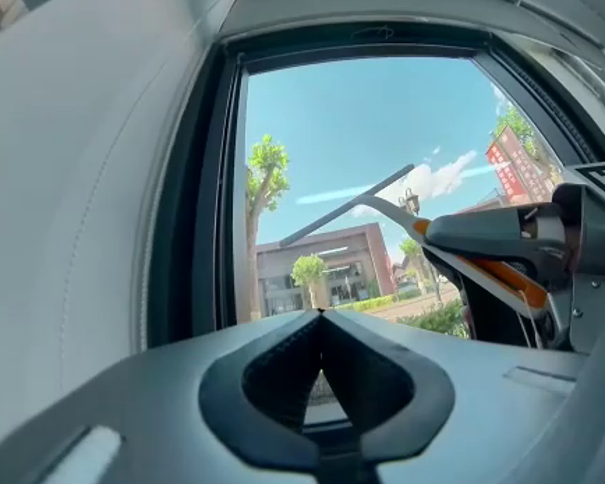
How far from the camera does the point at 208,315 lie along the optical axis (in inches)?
8.05

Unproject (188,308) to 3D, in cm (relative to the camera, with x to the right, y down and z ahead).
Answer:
(-11.8, 7.2, 20.8)

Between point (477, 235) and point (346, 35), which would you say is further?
point (346, 35)

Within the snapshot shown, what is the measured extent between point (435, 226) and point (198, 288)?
0.231 metres

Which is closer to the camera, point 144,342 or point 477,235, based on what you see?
point 477,235

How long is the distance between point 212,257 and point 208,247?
0.042ft

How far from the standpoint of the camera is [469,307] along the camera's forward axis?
128mm

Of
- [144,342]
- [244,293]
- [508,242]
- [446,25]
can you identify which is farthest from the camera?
[446,25]

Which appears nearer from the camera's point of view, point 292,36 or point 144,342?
point 144,342

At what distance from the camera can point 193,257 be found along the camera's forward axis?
22.6 centimetres

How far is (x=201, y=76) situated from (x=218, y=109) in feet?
0.339

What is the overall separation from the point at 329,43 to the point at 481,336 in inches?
23.62

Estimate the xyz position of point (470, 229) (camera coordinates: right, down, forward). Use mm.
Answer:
(116, -5, 122)

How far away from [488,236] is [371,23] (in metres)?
0.574

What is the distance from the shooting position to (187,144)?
25.8 centimetres

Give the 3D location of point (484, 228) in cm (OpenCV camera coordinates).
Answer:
(12.2, -0.5, 11.4)

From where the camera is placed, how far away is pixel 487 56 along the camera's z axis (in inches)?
13.65

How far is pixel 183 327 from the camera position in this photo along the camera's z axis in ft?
0.648

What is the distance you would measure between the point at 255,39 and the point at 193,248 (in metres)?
0.501

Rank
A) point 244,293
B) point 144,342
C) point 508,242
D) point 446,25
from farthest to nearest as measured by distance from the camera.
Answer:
point 446,25, point 244,293, point 144,342, point 508,242

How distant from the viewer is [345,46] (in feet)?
1.215

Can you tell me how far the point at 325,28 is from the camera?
34.8 cm

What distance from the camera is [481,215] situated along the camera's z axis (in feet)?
0.385
